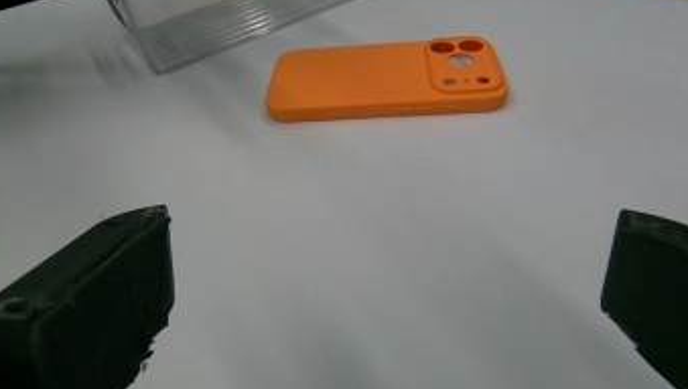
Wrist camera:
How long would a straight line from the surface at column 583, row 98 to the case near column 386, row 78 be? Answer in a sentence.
The 3D distance between the surface at column 583, row 98 and the case near column 386, row 78 comes to 12.2 centimetres.
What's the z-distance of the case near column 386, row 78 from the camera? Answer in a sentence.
From the viewpoint of this photo, the case near column 386, row 78 is 28.6 centimetres away.
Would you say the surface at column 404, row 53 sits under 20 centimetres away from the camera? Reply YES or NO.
NO
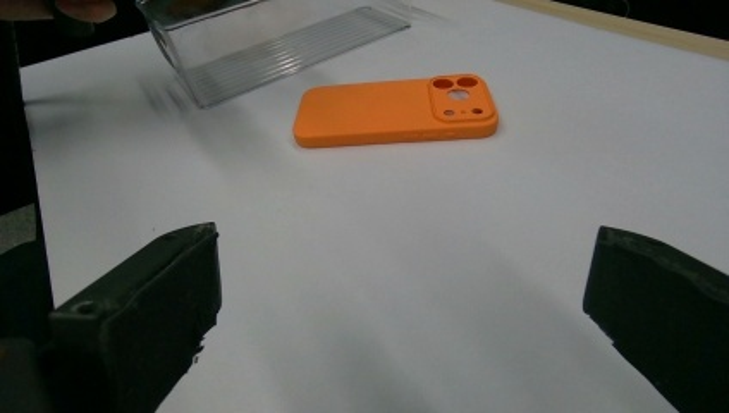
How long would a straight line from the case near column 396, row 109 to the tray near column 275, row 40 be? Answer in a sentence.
The 3D distance between the case near column 396, row 109 and the tray near column 275, row 40 comes to 23.0 centimetres.
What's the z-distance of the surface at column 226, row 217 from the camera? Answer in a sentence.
From the viewpoint of this photo, the surface at column 226, row 217 is 24.3 centimetres away.
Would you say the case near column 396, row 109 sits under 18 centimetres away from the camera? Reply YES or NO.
NO
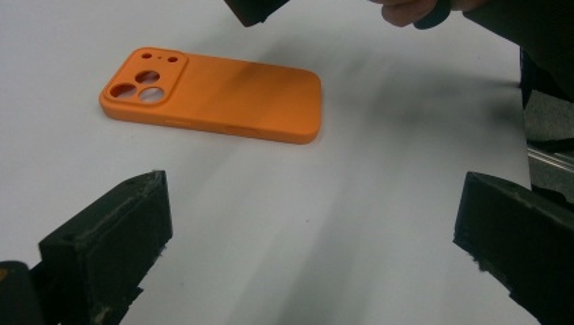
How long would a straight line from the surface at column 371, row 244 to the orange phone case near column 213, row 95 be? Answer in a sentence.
The 3D distance between the surface at column 371, row 244 and the orange phone case near column 213, row 95 comes to 14.5 centimetres.
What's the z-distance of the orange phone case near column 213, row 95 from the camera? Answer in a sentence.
From the viewpoint of this photo, the orange phone case near column 213, row 95 is 21.0 centimetres away.
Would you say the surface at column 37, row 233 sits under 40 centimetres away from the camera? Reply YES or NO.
YES
